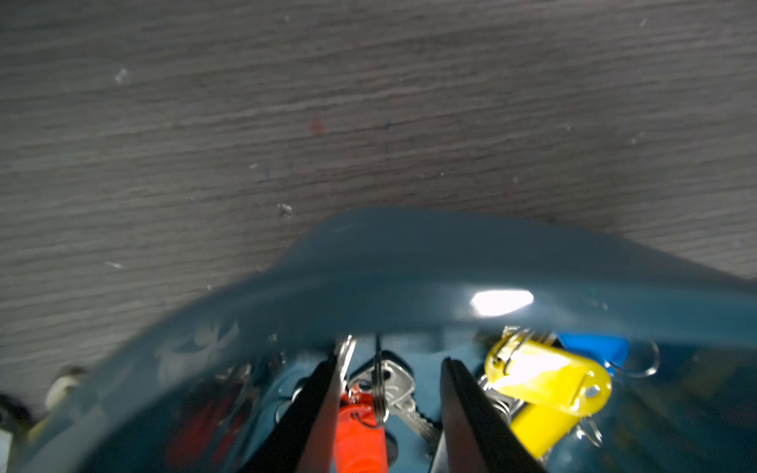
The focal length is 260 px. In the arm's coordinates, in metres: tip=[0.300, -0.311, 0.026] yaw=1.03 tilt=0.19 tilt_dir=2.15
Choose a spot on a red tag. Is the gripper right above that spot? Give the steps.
Red tag: at (360, 433)
Going straight down, the gripper lands at: (382, 360)
Error right in the picture ~ -0.010 m
Error up in the picture ~ -0.028 m
Picture right, in the arm's axes = (cos(yaw), sin(yaw)) = (cos(1.03), sin(1.03)) = (0.515, 0.857)
Picture up, in the arm's axes = (-sin(yaw), cos(yaw)) = (-0.857, 0.515)
Move = error right * picture right + error up * picture up = -0.010 * (0.515, 0.857) + (-0.028) * (-0.857, 0.515) = (0.019, -0.023) m
Goal = tip + move = (0.300, -0.311) + (0.019, -0.023) = (0.319, -0.334) m
Length of the move = sqrt(0.019**2 + (-0.023)**2) = 0.030 m
Lined up (within 0.02 m)? 0.030 >= 0.02, so no
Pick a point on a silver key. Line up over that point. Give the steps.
Silver key: at (395, 385)
Going straight down, the gripper lands at: (382, 360)
Error right in the picture ~ 0.005 m
Error up in the picture ~ -0.012 m
Picture right, in the arm's axes = (cos(yaw), sin(yaw)) = (cos(1.03), sin(1.03)) = (0.515, 0.857)
Picture up, in the arm's axes = (-sin(yaw), cos(yaw)) = (-0.857, 0.515)
Move = error right * picture right + error up * picture up = 0.005 * (0.515, 0.857) + (-0.012) * (-0.857, 0.515) = (0.013, -0.002) m
Goal = tip + move = (0.300, -0.311) + (0.013, -0.002) = (0.313, -0.313) m
Length of the move = sqrt(0.013**2 + (-0.002)**2) = 0.013 m
Lined up to begin with (within 0.02 m)? 0.013 < 0.02, so yes
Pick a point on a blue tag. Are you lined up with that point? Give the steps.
Blue tag: at (593, 348)
Going straight down, the gripper lands at: (382, 360)
Error right in the picture ~ 0.077 m
Error up in the picture ~ 0.008 m
Picture right, in the arm's axes = (cos(yaw), sin(yaw)) = (cos(1.03), sin(1.03)) = (0.515, 0.857)
Picture up, in the arm's axes = (-sin(yaw), cos(yaw)) = (-0.857, 0.515)
Move = error right * picture right + error up * picture up = 0.077 * (0.515, 0.857) + 0.008 * (-0.857, 0.515) = (0.033, 0.070) m
Goal = tip + move = (0.300, -0.311) + (0.033, 0.070) = (0.333, -0.241) m
Length of the move = sqrt(0.033**2 + 0.070**2) = 0.077 m
Lined up (within 0.02 m)? 0.077 >= 0.02, so no
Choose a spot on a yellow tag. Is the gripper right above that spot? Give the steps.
Yellow tag: at (544, 381)
Going straight down, the gripper lands at: (382, 360)
Error right in the picture ~ 0.058 m
Error up in the picture ~ -0.002 m
Picture right, in the arm's axes = (cos(yaw), sin(yaw)) = (cos(1.03), sin(1.03)) = (0.515, 0.857)
Picture up, in the arm's axes = (-sin(yaw), cos(yaw)) = (-0.857, 0.515)
Move = error right * picture right + error up * picture up = 0.058 * (0.515, 0.857) + (-0.002) * (-0.857, 0.515) = (0.032, 0.049) m
Goal = tip + move = (0.300, -0.311) + (0.032, 0.049) = (0.332, -0.262) m
Length of the move = sqrt(0.032**2 + 0.049**2) = 0.059 m
Lined up (within 0.02 m)? 0.059 >= 0.02, so no
